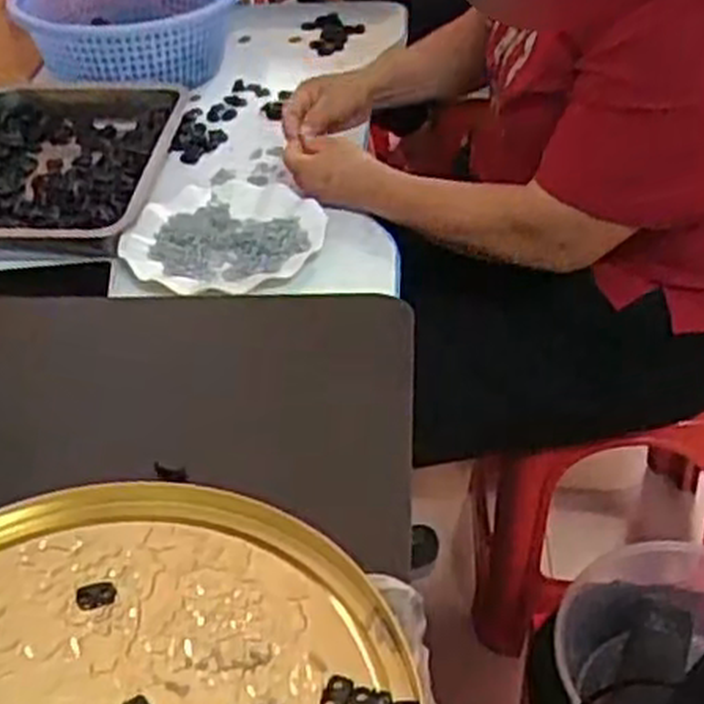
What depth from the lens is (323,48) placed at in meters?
1.363

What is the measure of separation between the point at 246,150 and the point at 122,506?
64.8cm

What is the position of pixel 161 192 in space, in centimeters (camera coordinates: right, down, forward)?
(-19.1, -16.0, 96.3)

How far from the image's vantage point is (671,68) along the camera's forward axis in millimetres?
740

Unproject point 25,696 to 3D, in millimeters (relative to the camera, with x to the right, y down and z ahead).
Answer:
(-148, 157, 438)

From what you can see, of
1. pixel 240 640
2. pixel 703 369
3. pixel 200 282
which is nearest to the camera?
pixel 240 640

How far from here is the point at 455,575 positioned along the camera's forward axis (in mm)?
1451

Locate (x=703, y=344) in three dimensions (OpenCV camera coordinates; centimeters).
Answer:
(35.2, -0.8, 94.2)

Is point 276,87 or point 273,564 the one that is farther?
point 276,87

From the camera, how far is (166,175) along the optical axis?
39.73 inches

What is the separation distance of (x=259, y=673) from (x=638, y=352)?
0.606 meters

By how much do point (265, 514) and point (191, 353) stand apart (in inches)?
9.28

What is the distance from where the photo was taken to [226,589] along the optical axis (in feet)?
1.564

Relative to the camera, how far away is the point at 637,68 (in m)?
0.742

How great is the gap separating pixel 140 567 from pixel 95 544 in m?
0.031

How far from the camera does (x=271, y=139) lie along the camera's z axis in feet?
3.635

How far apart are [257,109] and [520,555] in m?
0.662

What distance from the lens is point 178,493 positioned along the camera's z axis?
52.0cm

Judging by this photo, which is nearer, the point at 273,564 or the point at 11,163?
the point at 273,564

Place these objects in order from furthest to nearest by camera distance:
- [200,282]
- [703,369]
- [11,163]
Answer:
[11,163] > [703,369] > [200,282]

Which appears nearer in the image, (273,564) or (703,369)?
(273,564)

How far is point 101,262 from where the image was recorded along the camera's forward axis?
91.0 centimetres

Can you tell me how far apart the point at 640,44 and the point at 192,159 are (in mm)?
525
